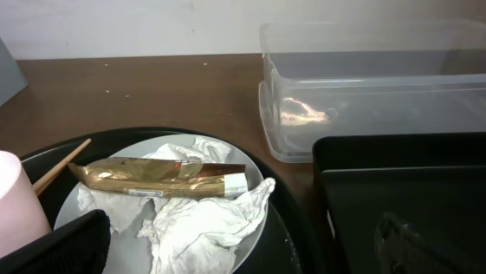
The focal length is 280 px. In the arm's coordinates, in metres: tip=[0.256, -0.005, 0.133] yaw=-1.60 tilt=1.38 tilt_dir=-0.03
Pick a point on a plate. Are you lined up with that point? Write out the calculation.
Plate: pixel (128, 259)
Spot straight below the gripper: below the image
Gap right in the image ≈ -0.096 m
Gap up in the image ≈ 0.065 m
Image right, in the arm's axes = (cos(yaw), sin(yaw)) = (cos(-1.60), sin(-1.60)) = (-0.029, -1.000)
Image up, in the arm's axes = (-sin(yaw), cos(yaw)) = (1.000, -0.029)
Move = gap right × image right + gap up × image up = -0.096 × (-0.029, -1.000) + 0.065 × (1.000, -0.029) = (0.068, 0.094) m
Goal = tip + move = (0.256, -0.005) + (0.068, 0.094) = (0.324, 0.089) m
Distance to move = √(0.068² + 0.094²) = 0.116 m
Lined up (within 0.02 m)? 0.116 ≥ 0.02, so no
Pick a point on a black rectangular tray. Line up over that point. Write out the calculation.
Black rectangular tray: pixel (440, 179)
Spot straight below the gripper: below the image
Gap right in the image ≈ 0.207 m
Gap up in the image ≈ 0.149 m
Image right, in the arm's axes = (cos(yaw), sin(yaw)) = (cos(-1.60), sin(-1.60)) = (-0.029, -1.000)
Image up, in the arm's axes = (-sin(yaw), cos(yaw)) = (1.000, -0.029)
Move = gap right × image right + gap up × image up = 0.207 × (-0.029, -1.000) + 0.149 × (1.000, -0.029) = (0.143, -0.211) m
Goal = tip + move = (0.256, -0.005) + (0.143, -0.211) = (0.399, -0.216) m
Distance to move = √(0.143² + (-0.211)²) = 0.255 m
Lined up to begin with (within 0.02 m)? 0.255 ≥ 0.02, so no
